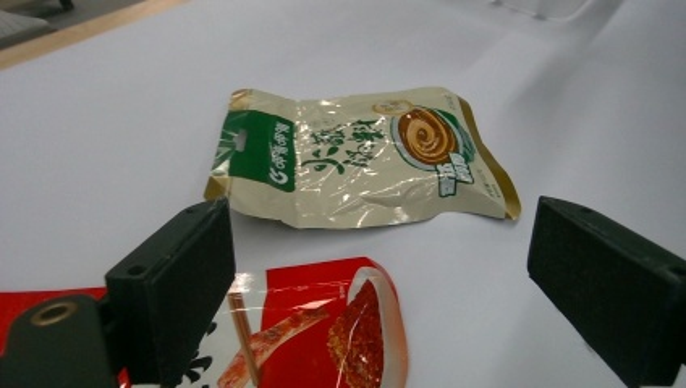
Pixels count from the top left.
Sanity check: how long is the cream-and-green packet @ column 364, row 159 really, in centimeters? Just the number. 17.5
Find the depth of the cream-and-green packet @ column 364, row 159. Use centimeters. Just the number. 22.3
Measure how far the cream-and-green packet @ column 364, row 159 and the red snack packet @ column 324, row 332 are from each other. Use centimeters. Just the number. 11.2
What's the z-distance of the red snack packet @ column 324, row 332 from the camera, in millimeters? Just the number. 150
